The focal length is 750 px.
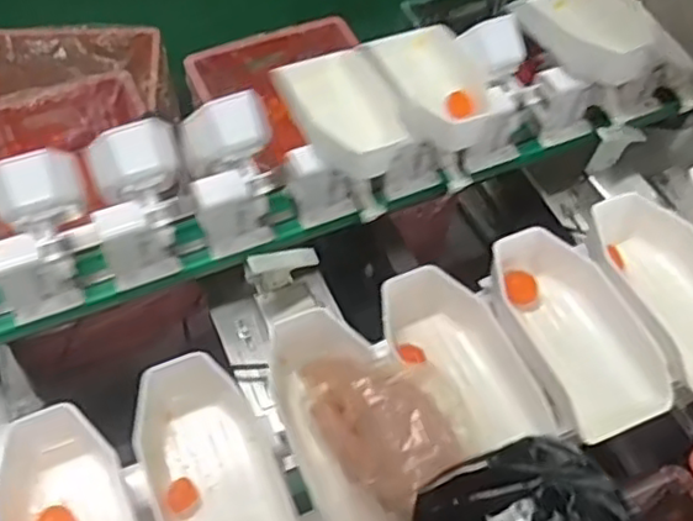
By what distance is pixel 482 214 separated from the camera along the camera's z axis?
133.1 centimetres

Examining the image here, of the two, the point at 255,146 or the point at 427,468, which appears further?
the point at 255,146

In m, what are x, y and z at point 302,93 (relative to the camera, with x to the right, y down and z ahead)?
(-0.044, -0.166, 0.746)

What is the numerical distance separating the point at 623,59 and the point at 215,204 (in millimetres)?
445

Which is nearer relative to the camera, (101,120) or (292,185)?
(292,185)

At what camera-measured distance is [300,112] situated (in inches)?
29.46

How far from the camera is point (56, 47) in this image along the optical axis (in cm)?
163.1

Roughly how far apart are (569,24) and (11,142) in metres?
0.924

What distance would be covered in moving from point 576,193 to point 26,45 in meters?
1.264

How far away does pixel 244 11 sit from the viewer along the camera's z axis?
2.177 metres

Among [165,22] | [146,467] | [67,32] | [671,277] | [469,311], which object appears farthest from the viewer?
[165,22]

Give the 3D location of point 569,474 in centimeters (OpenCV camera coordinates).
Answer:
(11.8, 11.4, 41.4)

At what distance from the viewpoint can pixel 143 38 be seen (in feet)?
5.270

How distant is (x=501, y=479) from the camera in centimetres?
40.1

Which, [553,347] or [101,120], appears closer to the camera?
[553,347]

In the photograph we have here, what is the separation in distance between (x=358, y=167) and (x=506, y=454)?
14.98 inches

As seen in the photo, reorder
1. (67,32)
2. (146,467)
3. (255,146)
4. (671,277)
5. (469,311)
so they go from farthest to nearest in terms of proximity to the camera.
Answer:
(67,32) > (255,146) > (671,277) > (469,311) > (146,467)

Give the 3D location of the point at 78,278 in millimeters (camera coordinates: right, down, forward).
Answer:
(-266, 18, 735)

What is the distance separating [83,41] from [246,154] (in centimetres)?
109.9

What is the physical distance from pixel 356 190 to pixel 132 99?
625 millimetres

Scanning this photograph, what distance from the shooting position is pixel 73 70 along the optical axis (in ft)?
5.431

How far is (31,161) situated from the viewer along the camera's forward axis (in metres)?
0.680

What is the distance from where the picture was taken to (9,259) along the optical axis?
0.667m
